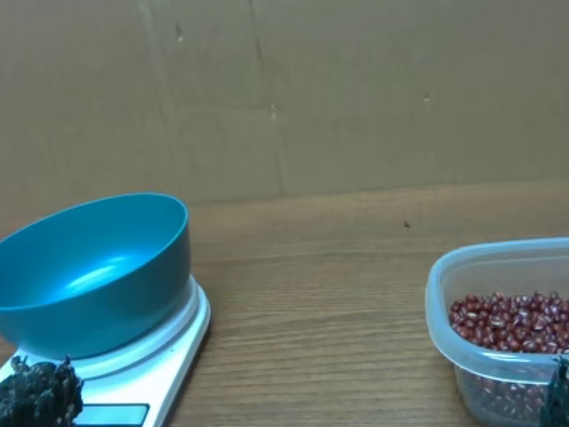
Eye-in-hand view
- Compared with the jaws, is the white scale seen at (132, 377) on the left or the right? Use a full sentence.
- The lateral correction needed for the white scale seen at (132, 377) is to the left.
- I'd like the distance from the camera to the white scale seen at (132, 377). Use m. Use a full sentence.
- The white scale seen at (132, 377) lies at roughly 0.342 m from the camera.
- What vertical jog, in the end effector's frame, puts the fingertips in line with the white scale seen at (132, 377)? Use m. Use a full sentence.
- In the gripper frame, the vertical correction needed to align with the white scale seen at (132, 377) is 0.177 m down.
